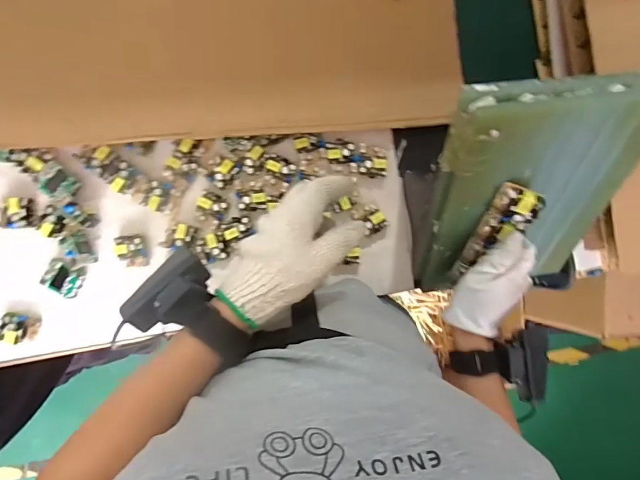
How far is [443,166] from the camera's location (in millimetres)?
360

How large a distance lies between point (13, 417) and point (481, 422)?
729 mm

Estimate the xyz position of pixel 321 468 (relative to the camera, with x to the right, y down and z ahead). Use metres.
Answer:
(0.001, 0.117, 0.207)

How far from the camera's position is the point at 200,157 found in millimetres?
482

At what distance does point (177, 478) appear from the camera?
197mm

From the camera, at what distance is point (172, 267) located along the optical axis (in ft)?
1.066

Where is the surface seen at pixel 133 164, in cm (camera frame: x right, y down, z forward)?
(-21.3, -8.5, 48.5)

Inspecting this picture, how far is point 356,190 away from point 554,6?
0.322 meters

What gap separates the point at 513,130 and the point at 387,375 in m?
0.209

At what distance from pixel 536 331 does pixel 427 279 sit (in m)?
0.131

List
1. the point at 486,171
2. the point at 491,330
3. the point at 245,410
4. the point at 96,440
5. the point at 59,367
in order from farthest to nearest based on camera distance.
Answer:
the point at 59,367 → the point at 491,330 → the point at 486,171 → the point at 96,440 → the point at 245,410

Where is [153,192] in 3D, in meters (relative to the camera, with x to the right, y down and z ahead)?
(-0.188, -0.053, 0.476)

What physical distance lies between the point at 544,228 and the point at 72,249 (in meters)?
0.505

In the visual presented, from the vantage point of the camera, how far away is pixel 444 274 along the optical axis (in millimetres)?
456

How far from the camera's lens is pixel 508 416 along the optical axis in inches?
15.23

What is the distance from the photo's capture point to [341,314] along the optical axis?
38.8 centimetres

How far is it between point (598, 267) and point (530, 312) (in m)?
0.564

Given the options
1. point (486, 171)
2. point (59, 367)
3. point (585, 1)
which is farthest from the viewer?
point (59, 367)

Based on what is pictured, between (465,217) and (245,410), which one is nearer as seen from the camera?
(245,410)

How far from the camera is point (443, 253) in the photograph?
43.1 centimetres

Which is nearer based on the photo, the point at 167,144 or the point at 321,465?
the point at 321,465

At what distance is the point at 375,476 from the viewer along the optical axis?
206 millimetres

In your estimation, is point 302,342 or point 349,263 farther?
point 349,263
